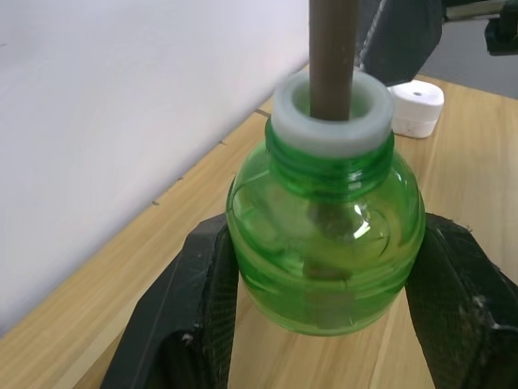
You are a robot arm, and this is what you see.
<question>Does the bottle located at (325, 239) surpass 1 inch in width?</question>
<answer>yes</answer>
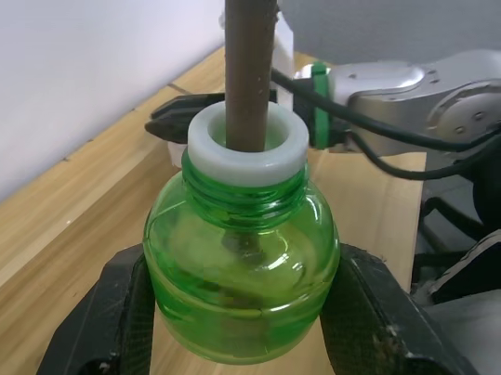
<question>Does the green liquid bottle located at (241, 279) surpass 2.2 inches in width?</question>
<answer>no</answer>
